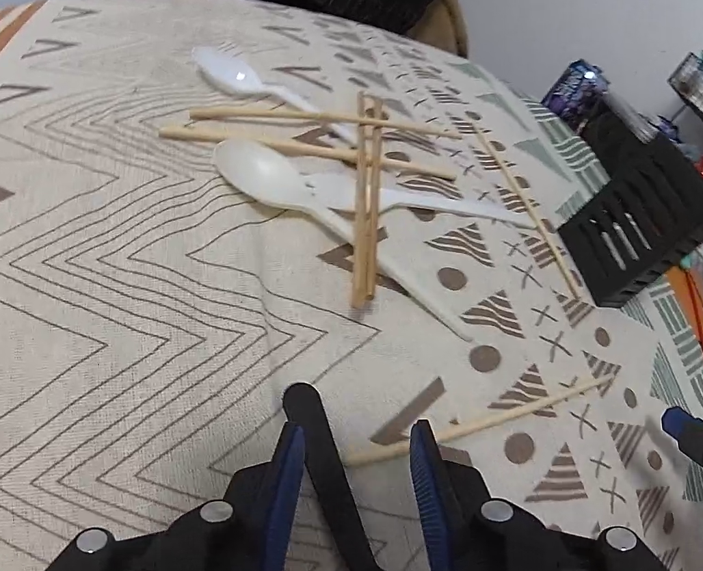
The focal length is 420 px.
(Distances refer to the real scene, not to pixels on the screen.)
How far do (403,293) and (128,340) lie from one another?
0.124 m

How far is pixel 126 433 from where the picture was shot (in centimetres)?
11.5

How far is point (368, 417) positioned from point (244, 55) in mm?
266

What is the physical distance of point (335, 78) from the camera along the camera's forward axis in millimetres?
300

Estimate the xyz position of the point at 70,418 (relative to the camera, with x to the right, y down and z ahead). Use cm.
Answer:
(-9.2, 4.1, 10.9)

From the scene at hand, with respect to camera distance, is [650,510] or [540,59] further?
[540,59]

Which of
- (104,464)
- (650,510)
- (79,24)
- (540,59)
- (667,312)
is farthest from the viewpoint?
(540,59)

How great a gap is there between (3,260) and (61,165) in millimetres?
59

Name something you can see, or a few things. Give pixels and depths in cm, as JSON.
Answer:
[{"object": "black spork", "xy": [355, 533], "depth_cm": 12.3}, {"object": "cloth", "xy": [81, 300], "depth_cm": 13.3}]

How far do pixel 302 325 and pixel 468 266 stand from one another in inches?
4.30

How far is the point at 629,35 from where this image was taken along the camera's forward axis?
0.754m

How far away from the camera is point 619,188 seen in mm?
259

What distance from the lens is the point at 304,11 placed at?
0.396 meters

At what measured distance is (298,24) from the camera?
0.355 meters

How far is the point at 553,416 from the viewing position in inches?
7.66

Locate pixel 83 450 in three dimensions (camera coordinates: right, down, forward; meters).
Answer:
(-0.086, 0.050, 0.106)

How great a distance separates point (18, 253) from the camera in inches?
5.12

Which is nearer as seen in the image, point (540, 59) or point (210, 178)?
point (210, 178)
